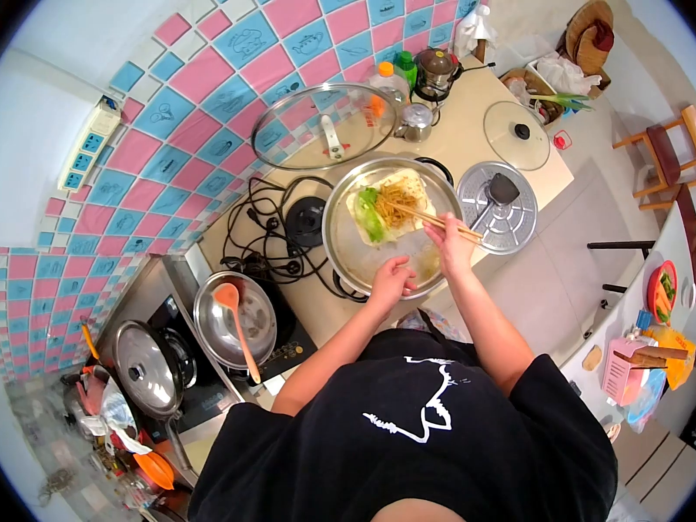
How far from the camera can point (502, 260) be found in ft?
4.339

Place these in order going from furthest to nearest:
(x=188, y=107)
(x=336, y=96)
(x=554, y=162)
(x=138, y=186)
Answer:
1. (x=554, y=162)
2. (x=336, y=96)
3. (x=138, y=186)
4. (x=188, y=107)

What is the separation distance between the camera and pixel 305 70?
18.82 inches

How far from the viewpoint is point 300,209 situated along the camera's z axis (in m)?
0.789

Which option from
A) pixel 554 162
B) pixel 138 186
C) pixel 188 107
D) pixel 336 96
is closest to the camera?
pixel 188 107

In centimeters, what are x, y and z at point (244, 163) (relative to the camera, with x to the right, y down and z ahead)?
(-27.9, -26.2, 64.9)

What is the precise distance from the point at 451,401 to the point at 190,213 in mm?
783

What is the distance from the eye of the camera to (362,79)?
62.3 cm

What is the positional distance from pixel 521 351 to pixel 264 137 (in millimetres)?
720

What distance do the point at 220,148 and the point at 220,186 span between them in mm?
162

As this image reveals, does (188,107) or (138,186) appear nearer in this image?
(188,107)

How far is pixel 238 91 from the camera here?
0.426m

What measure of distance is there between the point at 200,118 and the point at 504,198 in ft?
2.680

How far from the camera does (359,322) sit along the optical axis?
444 mm

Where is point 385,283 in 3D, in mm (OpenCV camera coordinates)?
(67, 41, 471)

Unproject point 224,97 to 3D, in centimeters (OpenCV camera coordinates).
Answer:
(-24.7, -32.3, 41.3)

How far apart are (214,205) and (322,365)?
2.011ft

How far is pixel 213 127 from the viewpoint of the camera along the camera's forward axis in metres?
0.472

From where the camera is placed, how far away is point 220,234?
0.843 meters

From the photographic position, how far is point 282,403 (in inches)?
14.18

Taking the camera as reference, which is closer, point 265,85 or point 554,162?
point 265,85

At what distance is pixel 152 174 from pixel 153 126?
0.437ft
